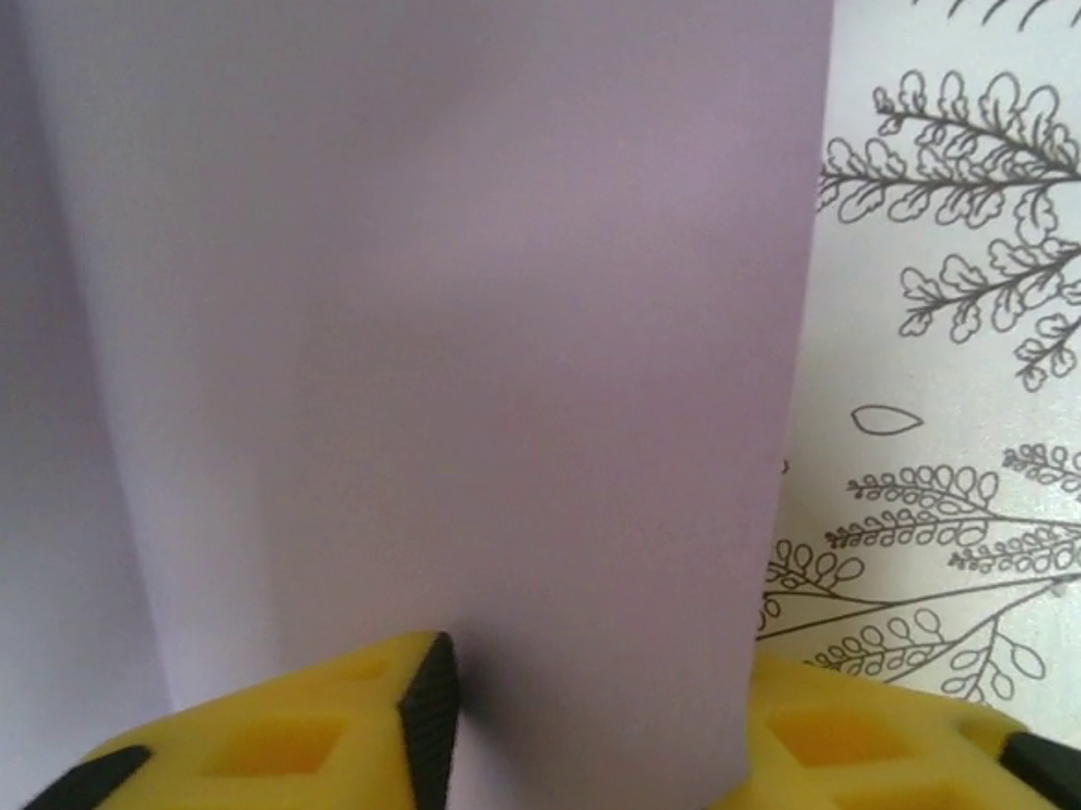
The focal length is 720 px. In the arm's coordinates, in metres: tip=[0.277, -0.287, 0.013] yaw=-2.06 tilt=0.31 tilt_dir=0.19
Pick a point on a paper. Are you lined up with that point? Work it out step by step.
Paper: pixel (445, 327)
Spot straight below the gripper: (575, 664)
Gap right in the image ≈ -0.013 m
Gap up in the image ≈ 0.044 m
Image right, in the arm's axes = (cos(yaw), sin(yaw)) = (cos(-2.06), sin(-2.06)) = (-0.470, -0.883)
Image up, in the arm's axes = (-sin(yaw), cos(yaw)) = (0.883, -0.470)
Move = gap right × image right + gap up × image up = -0.013 × (-0.470, -0.883) + 0.044 × (0.883, -0.470) = (0.045, -0.009) m
Target = tip + move = (0.277, -0.287) + (0.045, -0.009) = (0.322, -0.296) m
Length of the move = √(0.045² + (-0.009)²) = 0.046 m
Lined up (within 0.02 m)? 0.046 ≥ 0.02, so no
